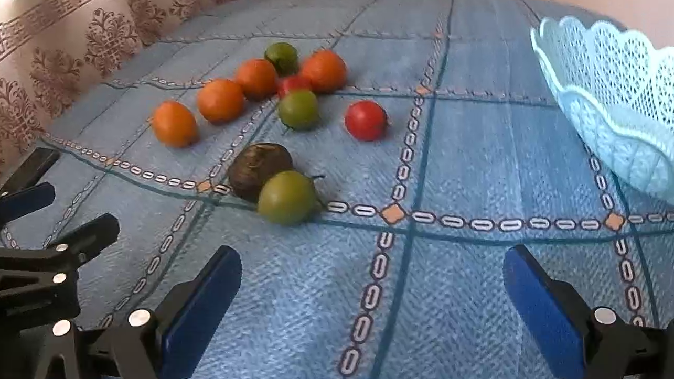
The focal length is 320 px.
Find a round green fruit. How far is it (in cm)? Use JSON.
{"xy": [289, 196], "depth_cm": 16.1}
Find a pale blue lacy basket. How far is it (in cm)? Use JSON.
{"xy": [613, 88], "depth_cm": 21.9}
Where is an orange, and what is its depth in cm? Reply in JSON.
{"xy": [220, 97], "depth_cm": 24.2}
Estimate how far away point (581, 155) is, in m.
0.184
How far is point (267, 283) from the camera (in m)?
0.145
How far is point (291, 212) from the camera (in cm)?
16.2
